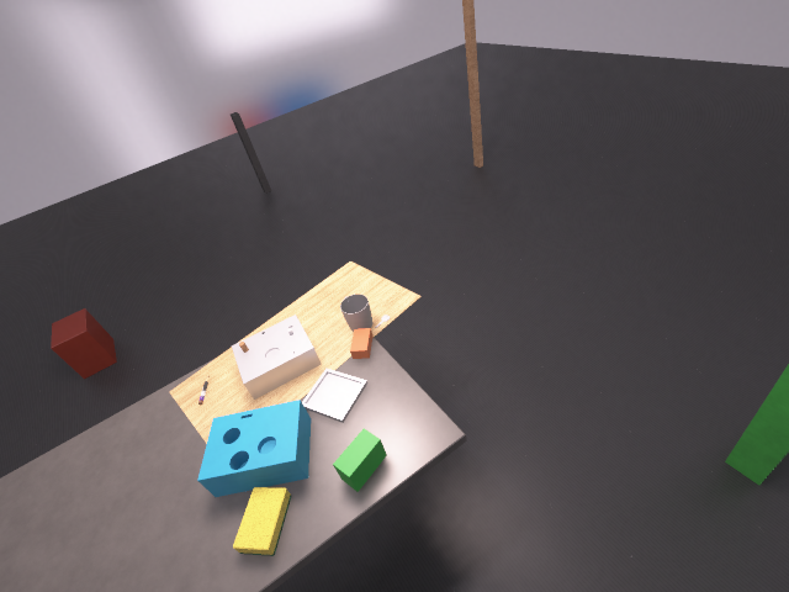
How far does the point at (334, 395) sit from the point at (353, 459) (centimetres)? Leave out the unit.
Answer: 21.8
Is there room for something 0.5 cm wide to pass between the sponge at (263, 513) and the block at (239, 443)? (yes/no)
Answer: Yes
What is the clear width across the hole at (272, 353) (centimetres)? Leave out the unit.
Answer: 3.9
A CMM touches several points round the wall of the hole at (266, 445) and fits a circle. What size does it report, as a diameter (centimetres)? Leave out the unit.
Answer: 3.8
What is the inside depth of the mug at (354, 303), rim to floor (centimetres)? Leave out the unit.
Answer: 7.6
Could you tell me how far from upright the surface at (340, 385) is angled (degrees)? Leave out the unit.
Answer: 89
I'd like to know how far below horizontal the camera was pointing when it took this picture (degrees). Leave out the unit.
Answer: 40
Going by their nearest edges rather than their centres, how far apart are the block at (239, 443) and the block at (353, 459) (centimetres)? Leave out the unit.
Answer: 7.0
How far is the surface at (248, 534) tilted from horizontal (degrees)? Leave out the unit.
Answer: 0
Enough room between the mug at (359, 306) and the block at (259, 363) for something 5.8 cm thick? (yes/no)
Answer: Yes
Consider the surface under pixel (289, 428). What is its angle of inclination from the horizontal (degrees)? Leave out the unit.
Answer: 0
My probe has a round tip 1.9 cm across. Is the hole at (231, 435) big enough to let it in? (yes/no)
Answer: Yes
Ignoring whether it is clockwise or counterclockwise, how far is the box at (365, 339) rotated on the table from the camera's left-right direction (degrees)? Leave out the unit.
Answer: 86
